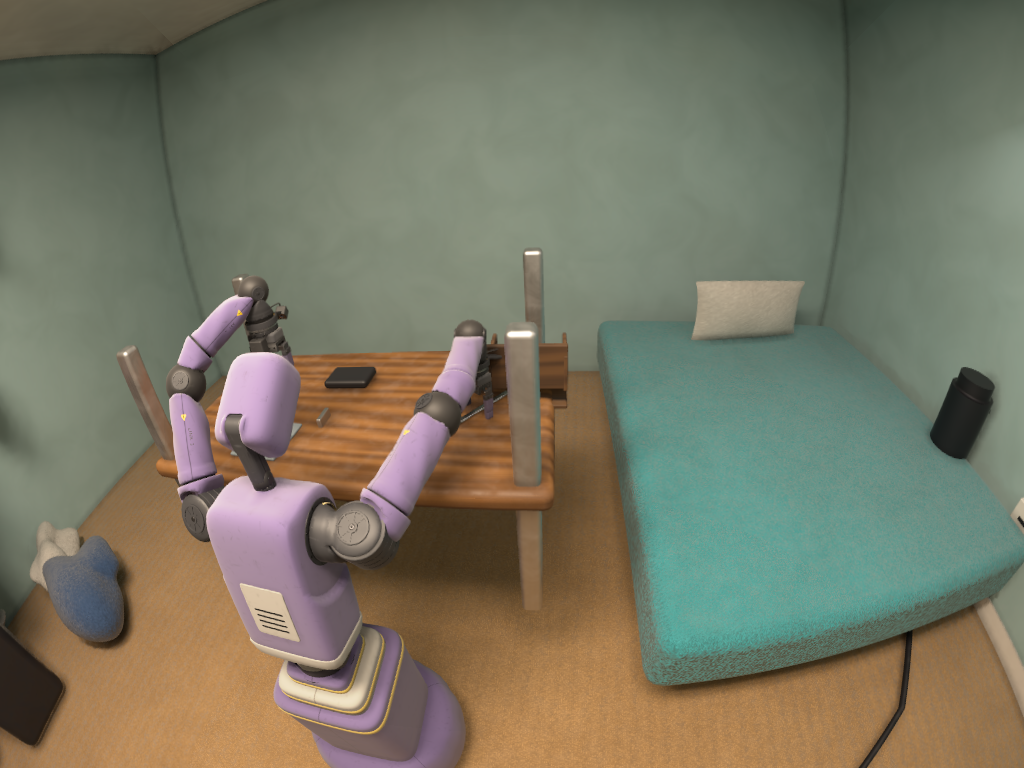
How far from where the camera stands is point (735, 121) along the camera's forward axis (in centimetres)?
194.9

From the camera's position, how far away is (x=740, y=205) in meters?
2.194

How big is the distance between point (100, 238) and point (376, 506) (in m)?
2.782

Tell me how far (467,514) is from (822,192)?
2.707 metres

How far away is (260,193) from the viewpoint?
2347 millimetres

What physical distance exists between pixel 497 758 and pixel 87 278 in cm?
307.9

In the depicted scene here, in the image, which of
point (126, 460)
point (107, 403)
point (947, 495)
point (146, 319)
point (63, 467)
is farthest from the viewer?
point (146, 319)

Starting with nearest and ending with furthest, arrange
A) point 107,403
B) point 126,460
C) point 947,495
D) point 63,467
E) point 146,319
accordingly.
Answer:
point 947,495 < point 63,467 < point 107,403 < point 126,460 < point 146,319

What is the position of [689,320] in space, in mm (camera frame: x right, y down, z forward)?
(1104, -395, 2593)

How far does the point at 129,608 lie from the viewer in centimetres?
125.1

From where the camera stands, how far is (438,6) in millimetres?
1756

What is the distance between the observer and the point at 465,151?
2.194 m

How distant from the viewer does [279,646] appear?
603mm

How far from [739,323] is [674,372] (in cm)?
54.3

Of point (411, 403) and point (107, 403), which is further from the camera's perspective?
point (107, 403)

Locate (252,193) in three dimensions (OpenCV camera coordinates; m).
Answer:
(-1.676, -1.230, 2.346)

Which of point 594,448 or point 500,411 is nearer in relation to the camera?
point 500,411

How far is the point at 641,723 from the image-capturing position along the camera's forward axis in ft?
3.297

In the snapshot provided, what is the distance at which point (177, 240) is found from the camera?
2.473m

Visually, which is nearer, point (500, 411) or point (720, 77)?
point (500, 411)

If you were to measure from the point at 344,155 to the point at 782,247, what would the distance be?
2.677 metres

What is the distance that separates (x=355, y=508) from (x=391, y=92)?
2.331m

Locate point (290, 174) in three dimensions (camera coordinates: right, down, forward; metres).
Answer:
(-1.360, -1.287, 2.284)
